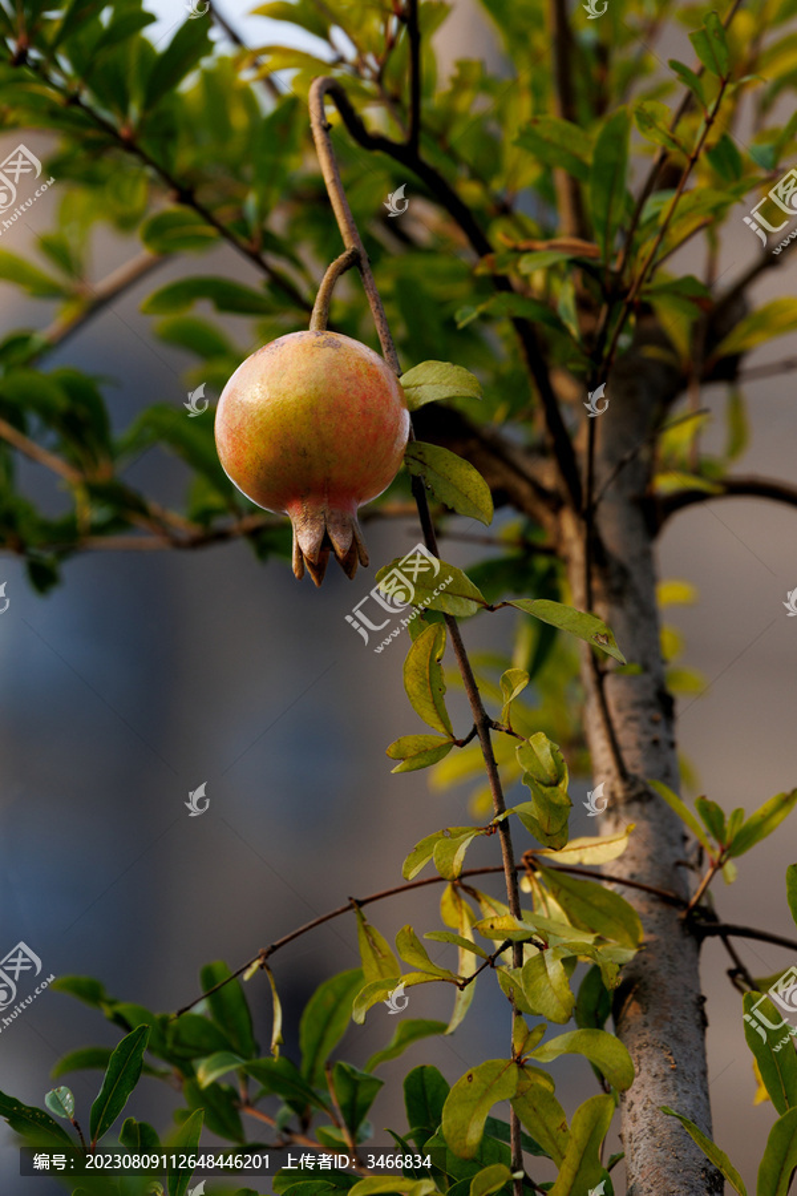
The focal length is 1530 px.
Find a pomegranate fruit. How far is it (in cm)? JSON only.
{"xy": [314, 440], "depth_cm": 54.4}
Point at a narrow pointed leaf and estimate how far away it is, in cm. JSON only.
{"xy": [118, 1081], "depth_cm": 64.2}
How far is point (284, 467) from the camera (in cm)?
55.2
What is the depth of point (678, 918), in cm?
71.3
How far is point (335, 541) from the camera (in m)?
0.567
